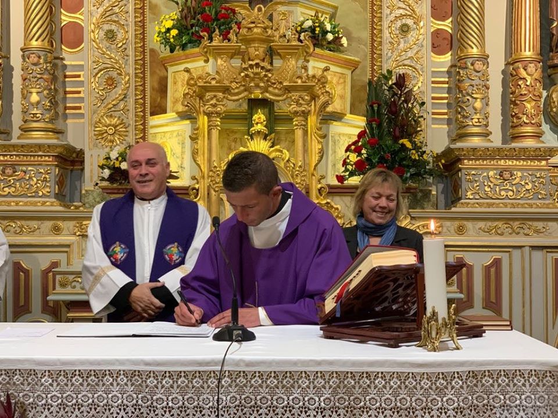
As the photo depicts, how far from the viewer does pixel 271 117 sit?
6.94 meters

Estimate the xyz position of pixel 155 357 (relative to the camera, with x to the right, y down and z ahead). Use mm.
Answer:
(-373, 450, 2312)

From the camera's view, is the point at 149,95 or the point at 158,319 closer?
the point at 158,319

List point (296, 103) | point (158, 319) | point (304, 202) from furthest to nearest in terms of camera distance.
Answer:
1. point (296, 103)
2. point (158, 319)
3. point (304, 202)

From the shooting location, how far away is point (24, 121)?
7.16 m

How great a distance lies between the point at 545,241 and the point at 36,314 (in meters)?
4.32

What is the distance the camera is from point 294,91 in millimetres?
6543

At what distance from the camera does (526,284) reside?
6.40 meters

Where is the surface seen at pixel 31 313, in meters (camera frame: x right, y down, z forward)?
(-2.09, 0.88, 6.48)

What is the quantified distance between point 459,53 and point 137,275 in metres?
4.17

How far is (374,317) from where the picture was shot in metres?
2.93

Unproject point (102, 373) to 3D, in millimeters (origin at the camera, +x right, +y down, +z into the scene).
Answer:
(-536, 499, 2316)

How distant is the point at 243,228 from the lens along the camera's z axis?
11.8 feet

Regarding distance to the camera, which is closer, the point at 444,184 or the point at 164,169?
the point at 164,169

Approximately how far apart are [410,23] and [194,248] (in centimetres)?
403

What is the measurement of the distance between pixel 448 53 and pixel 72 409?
6.16 meters

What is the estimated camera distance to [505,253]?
21.1 feet

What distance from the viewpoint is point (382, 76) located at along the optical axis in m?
7.08

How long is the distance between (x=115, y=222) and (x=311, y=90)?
2433mm

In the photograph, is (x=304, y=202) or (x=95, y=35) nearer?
(x=304, y=202)

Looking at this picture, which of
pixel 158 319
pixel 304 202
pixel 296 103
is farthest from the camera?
pixel 296 103

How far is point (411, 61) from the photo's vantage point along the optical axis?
754 centimetres

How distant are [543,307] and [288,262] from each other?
11.8 ft
